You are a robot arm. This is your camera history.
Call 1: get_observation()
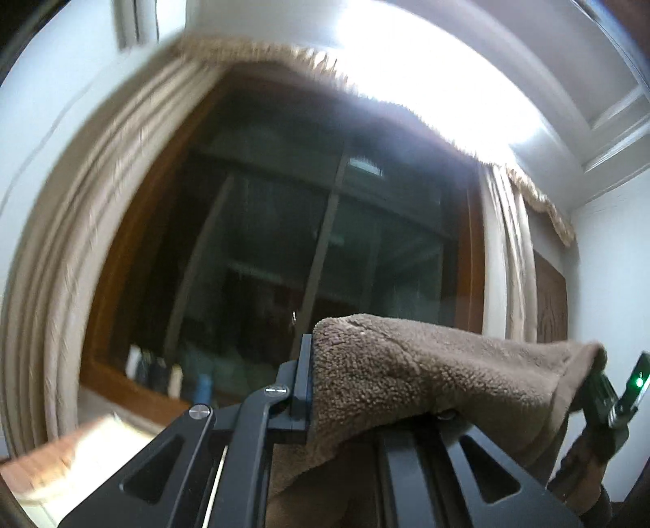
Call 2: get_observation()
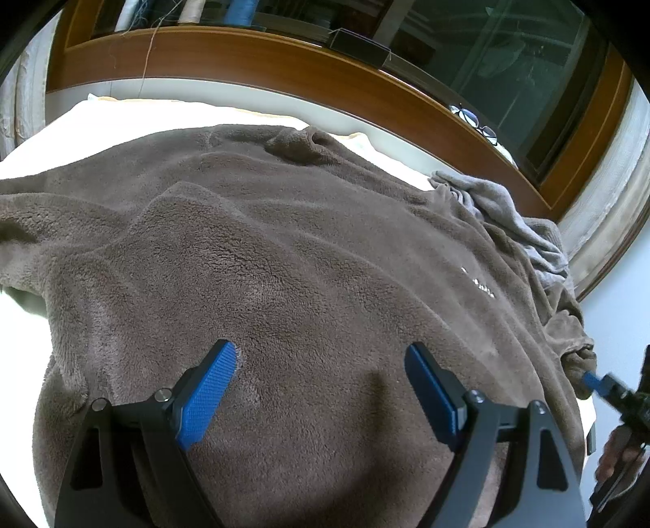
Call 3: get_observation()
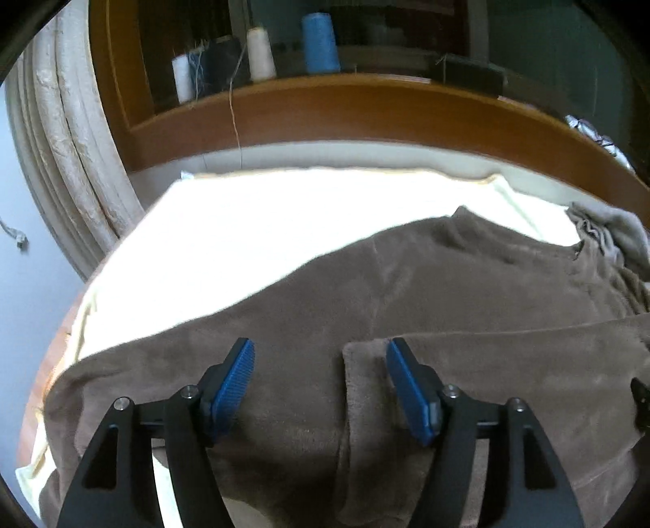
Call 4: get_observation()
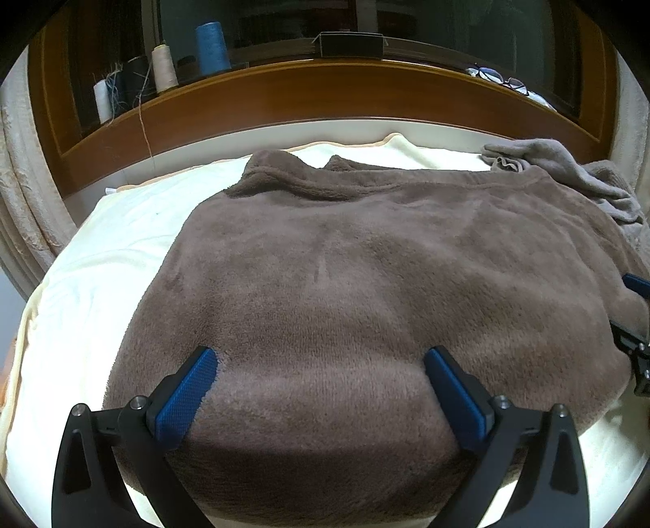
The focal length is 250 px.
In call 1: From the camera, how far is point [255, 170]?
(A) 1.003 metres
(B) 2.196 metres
A
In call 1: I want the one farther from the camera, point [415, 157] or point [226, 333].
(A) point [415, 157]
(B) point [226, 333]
A
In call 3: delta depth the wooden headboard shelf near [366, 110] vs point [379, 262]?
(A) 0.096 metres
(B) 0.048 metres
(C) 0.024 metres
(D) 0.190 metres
A
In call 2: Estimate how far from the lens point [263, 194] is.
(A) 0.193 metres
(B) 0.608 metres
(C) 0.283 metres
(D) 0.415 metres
A
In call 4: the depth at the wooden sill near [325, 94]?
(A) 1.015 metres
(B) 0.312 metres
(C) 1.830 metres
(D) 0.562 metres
B
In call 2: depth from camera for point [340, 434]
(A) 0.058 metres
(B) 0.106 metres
B
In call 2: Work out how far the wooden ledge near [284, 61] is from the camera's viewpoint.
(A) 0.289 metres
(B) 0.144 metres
A
